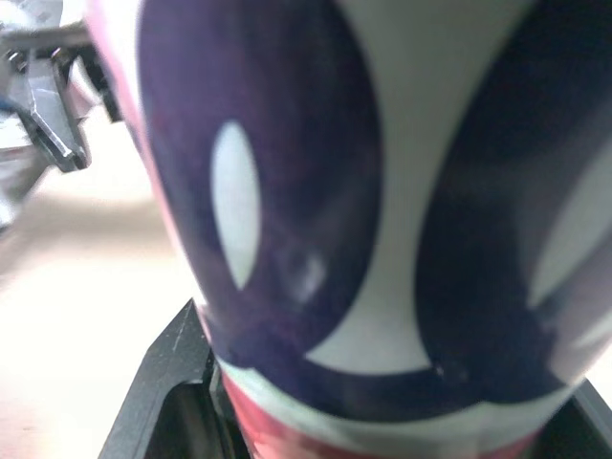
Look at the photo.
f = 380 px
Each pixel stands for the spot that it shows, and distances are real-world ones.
What is the direct line distance between the spot at pixel (231, 204) and the spot at pixel (26, 251)? ~25.3cm
What is the direct line distance between the spot at pixel (43, 314) and the spot at pixel (202, 332)? ~17.9cm
What is the direct line distance between the spot at pixel (197, 111) and the spot at pixel (16, 311)? ~22.0cm
How far into the scene is the spot at pixel (16, 311), counting from the camera? ~19.8cm
Tell me the distance from the camera to the spot at pixel (202, 332). ~6.9cm
